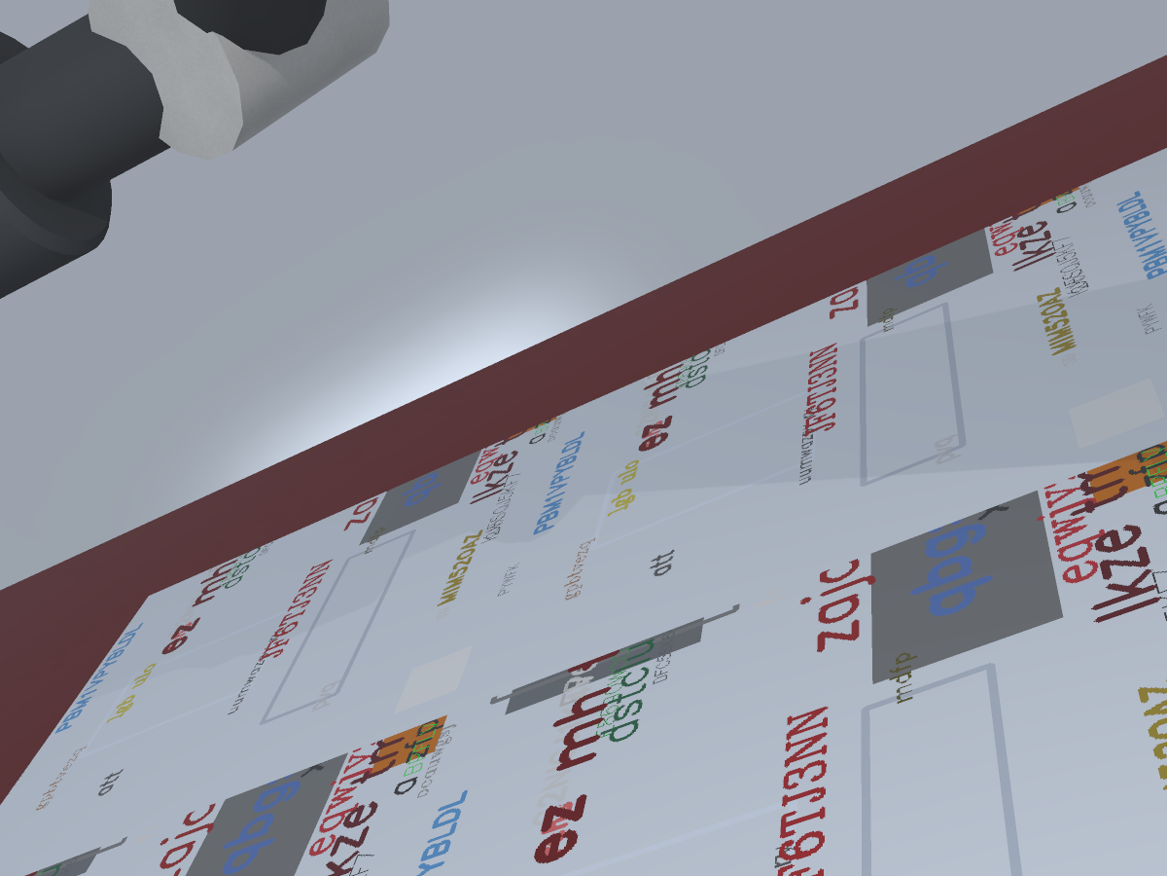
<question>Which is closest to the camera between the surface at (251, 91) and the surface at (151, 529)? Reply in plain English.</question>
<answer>Between the surface at (251, 91) and the surface at (151, 529), the one more in the foreground is the surface at (251, 91).</answer>
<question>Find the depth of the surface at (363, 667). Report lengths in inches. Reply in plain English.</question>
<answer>In camera coordinates, the surface at (363, 667) has a depth of 35.4 in.</answer>
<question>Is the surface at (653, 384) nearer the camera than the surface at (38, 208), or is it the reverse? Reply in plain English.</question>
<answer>Between the surface at (38, 208) and the surface at (653, 384), the nearer to the camera turns out to be the surface at (38, 208).</answer>
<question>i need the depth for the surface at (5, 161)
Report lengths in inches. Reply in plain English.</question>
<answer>In this image, the depth of the surface at (5, 161) is roughly 17.2 in.</answer>
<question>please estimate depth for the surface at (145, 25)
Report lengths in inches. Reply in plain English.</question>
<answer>The depth at the surface at (145, 25) is 16.2 in.</answer>
